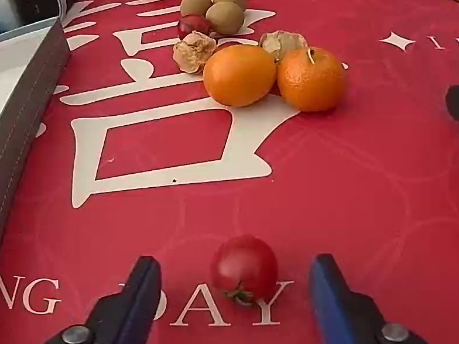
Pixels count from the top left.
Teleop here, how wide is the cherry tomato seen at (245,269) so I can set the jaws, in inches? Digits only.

0.9

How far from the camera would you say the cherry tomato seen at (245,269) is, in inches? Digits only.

4.3

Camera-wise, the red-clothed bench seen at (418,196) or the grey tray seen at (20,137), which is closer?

red-clothed bench

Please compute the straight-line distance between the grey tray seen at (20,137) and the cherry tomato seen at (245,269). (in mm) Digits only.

149

